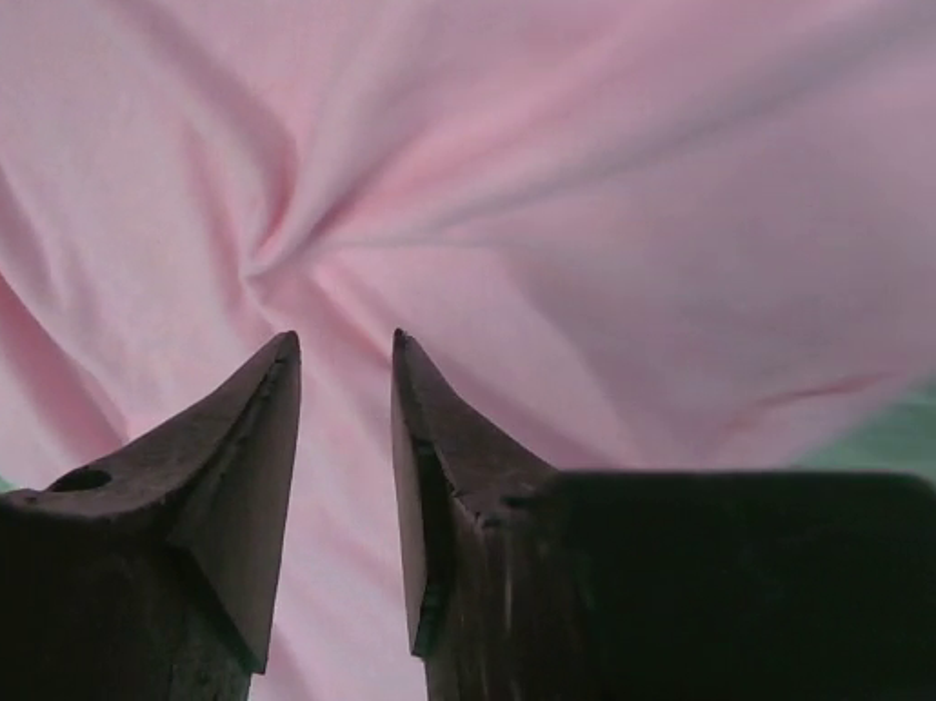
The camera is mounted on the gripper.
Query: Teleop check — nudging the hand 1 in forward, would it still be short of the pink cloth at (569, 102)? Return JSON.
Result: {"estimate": true}
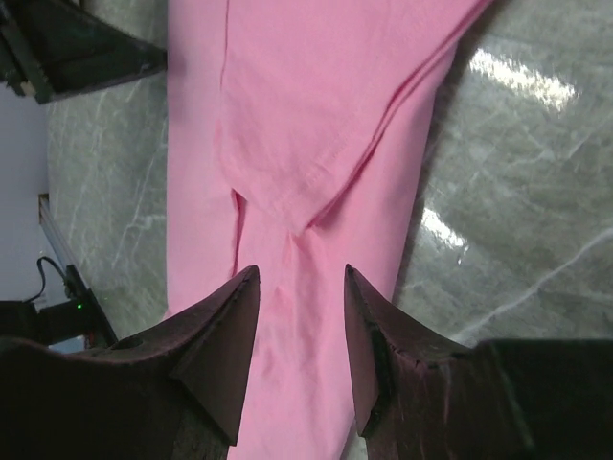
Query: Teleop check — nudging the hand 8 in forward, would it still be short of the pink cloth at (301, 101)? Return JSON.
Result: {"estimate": false}
